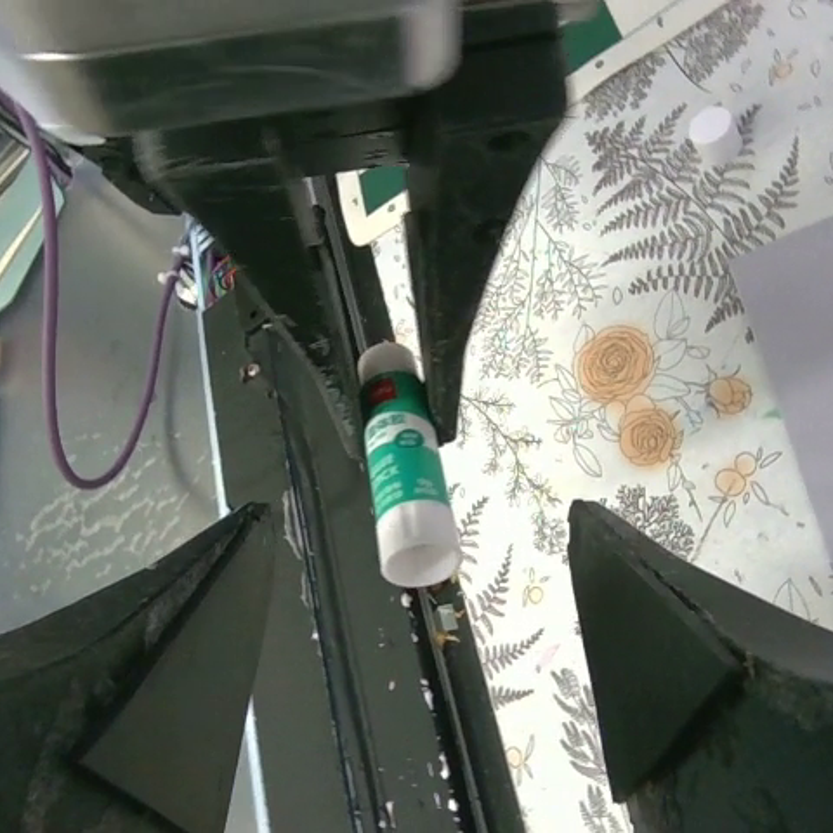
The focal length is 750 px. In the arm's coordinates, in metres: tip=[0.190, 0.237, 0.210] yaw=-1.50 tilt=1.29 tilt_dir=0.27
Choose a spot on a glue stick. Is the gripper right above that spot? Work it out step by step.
Glue stick: at (419, 547)
Going straight down, the gripper lands at: (712, 611)
Offset right in the image ≈ -0.015 m
Offset up in the image ≈ -0.001 m
Image right, in the arm's axes = (cos(yaw), sin(yaw)) = (cos(-1.50), sin(-1.50)) = (0.071, -0.997)
Image up, in the arm's axes = (-sin(yaw), cos(yaw)) = (0.997, 0.071)
Move = offset right × image right + offset up × image up = -0.015 × (0.071, -0.997) + (-0.001) × (0.997, 0.071) = (-0.002, 0.015) m
Target = tip + move = (0.190, 0.237) + (-0.002, 0.015) = (0.188, 0.252) m
Distance to move = √((-0.002)² + 0.015²) = 0.015 m
Lined up (within 0.02 m)? 0.015 < 0.02, so yes
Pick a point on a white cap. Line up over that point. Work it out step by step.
White cap: at (715, 137)
Going straight down, the gripper lands at: (712, 611)
Offset right in the image ≈ 0.036 m
Offset up in the image ≈ 0.208 m
Image right, in the arm's axes = (cos(yaw), sin(yaw)) = (cos(-1.50), sin(-1.50)) = (0.071, -0.997)
Image up, in the arm's axes = (-sin(yaw), cos(yaw)) = (0.997, 0.071)
Move = offset right × image right + offset up × image up = 0.036 × (0.071, -0.997) + 0.208 × (0.997, 0.071) = (0.210, -0.021) m
Target = tip + move = (0.190, 0.237) + (0.210, -0.021) = (0.400, 0.216) m
Distance to move = √(0.210² + (-0.021)²) = 0.211 m
Lined up before the move (within 0.02 m)? 0.211 ≥ 0.02, so no
